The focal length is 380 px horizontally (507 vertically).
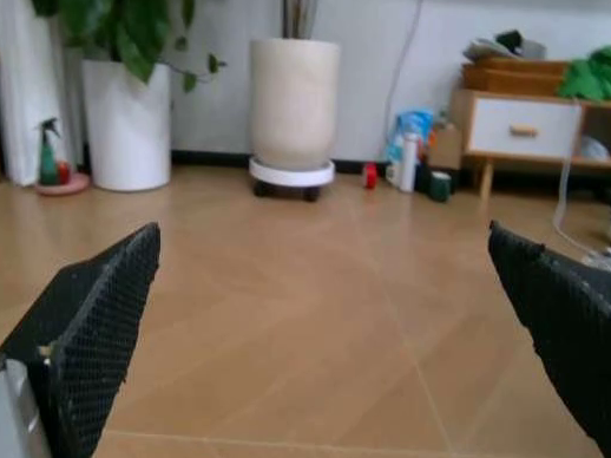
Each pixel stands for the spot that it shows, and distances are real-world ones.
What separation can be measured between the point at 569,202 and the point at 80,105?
8.170 feet

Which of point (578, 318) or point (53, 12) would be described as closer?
point (578, 318)

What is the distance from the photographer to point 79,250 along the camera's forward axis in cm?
111.5

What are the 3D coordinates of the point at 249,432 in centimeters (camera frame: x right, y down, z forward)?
(-9.4, 25.5, 62.8)

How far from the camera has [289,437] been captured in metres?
0.63

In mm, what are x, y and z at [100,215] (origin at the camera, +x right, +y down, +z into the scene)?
(-765, -38, 1370)

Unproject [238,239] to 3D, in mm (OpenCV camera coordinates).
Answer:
(-229, 25, 1290)

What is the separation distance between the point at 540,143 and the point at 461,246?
78.1 centimetres

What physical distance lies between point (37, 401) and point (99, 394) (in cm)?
1.6

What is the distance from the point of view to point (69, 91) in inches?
66.75

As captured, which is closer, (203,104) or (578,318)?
(578,318)

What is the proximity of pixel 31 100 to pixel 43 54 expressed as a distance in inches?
6.02

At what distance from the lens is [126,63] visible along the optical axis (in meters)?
1.42

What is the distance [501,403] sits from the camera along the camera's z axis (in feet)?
2.43

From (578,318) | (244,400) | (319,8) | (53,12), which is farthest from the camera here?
(319,8)

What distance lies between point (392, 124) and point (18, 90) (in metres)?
1.78

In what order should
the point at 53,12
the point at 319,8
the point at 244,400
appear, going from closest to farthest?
the point at 244,400 < the point at 53,12 < the point at 319,8

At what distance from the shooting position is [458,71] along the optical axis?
6.769 feet

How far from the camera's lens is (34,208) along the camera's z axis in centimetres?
137.7

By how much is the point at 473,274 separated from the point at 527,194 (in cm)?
111.9

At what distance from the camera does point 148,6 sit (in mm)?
1418

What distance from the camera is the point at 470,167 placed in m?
2.11

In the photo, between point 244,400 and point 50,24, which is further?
point 50,24
